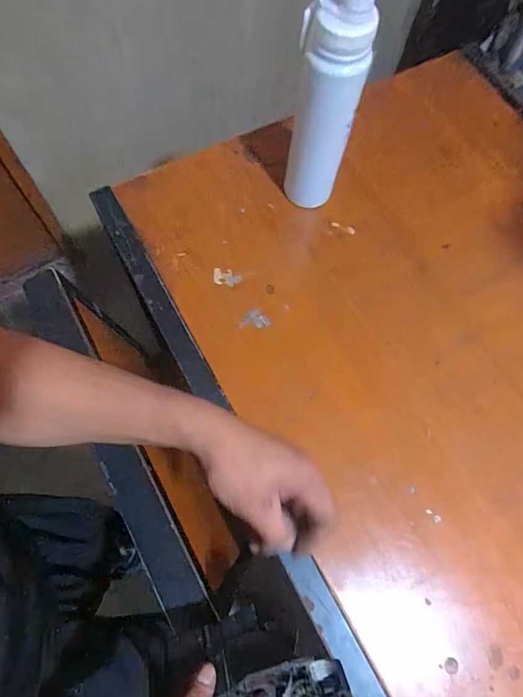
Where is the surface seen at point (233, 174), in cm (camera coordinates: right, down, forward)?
(-5.1, -29.8, 73.4)

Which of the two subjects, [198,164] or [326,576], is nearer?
[326,576]

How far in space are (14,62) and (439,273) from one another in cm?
88.9

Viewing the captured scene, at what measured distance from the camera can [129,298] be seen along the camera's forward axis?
2.225ft

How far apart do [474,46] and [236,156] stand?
158.4cm

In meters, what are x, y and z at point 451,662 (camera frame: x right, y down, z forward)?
(0.229, 0.379, 0.443)

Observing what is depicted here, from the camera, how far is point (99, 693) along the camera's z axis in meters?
0.43

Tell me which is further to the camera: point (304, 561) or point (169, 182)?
point (169, 182)

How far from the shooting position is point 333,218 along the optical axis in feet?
2.30

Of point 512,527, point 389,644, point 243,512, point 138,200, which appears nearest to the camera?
point 243,512

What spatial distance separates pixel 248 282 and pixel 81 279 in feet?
0.90

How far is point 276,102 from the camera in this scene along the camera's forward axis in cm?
113.8

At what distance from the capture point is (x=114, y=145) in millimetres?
1013

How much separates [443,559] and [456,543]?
0.091ft

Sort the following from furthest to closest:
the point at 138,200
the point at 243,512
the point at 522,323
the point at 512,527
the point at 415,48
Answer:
the point at 415,48, the point at 138,200, the point at 522,323, the point at 512,527, the point at 243,512

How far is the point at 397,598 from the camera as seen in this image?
47.4cm

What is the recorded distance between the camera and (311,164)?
66.8cm

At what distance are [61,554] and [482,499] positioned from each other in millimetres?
558

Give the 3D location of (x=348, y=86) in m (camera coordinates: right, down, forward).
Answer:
(0.107, -0.321, 0.542)

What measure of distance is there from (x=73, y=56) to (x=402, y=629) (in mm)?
1032

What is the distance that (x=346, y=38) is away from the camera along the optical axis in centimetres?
50.5

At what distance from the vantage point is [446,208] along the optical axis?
25.51 inches

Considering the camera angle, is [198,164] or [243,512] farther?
[198,164]
